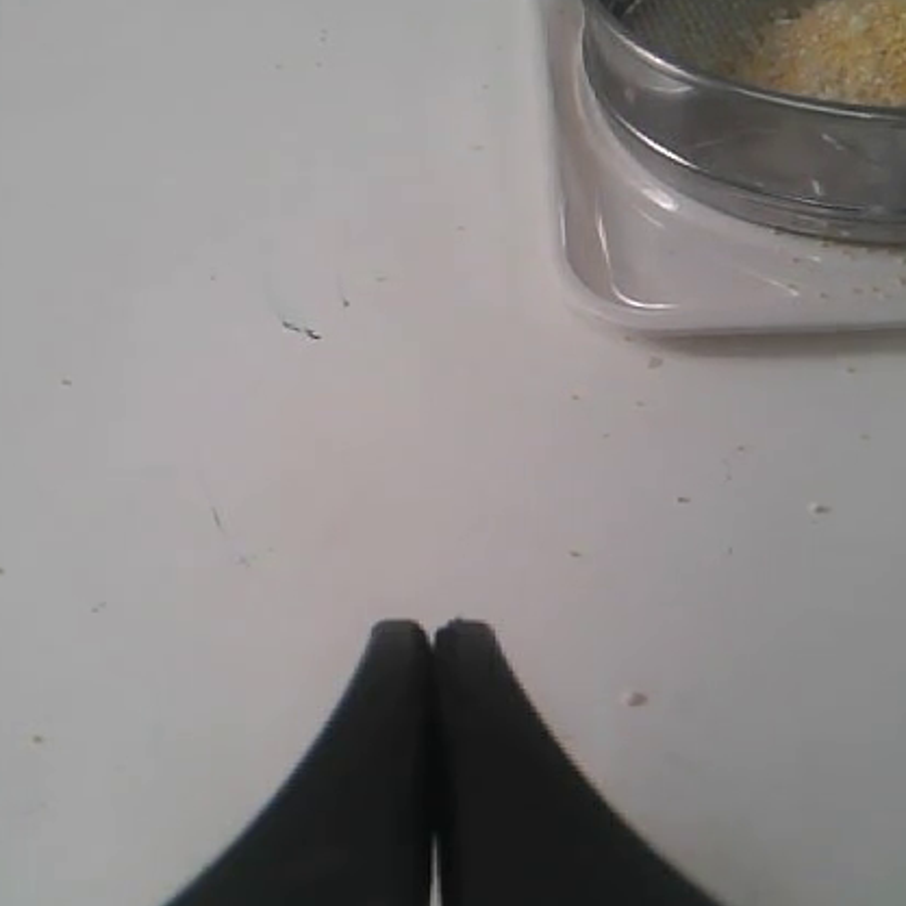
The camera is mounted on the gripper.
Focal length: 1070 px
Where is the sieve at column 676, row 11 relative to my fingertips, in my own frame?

To land the fingertips on the sieve at column 676, row 11, translate the gripper 0.096 m right, 0.071 m up and 0.333 m forward.

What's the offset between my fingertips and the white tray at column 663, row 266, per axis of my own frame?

To touch the white tray at column 663, row 266, the robot must shift its gripper 0.072 m right, 0.001 m up and 0.216 m forward.

